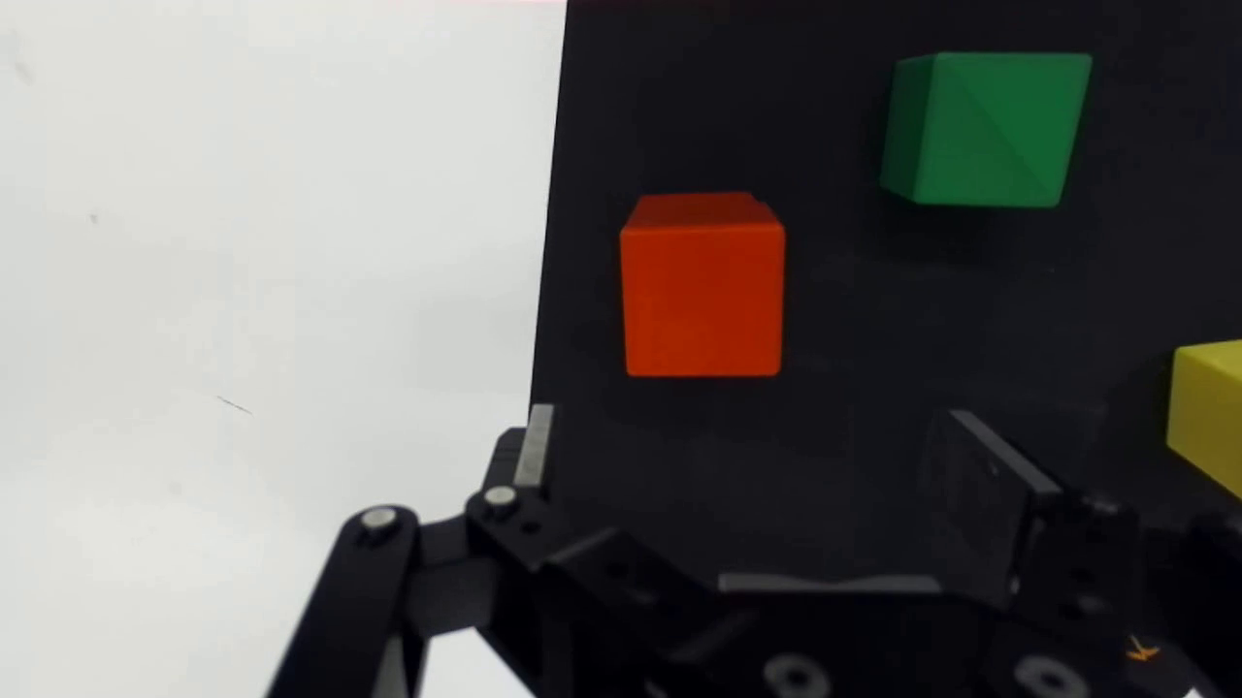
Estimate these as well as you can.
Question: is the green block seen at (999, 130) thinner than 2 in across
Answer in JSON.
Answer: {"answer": false}

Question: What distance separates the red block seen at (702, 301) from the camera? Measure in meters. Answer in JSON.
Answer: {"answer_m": 0.220}

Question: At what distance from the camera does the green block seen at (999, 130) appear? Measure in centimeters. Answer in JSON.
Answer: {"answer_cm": 23.9}

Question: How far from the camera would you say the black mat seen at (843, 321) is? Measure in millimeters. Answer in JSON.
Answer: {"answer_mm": 329}

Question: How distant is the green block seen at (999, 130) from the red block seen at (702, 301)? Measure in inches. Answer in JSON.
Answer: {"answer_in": 4.7}

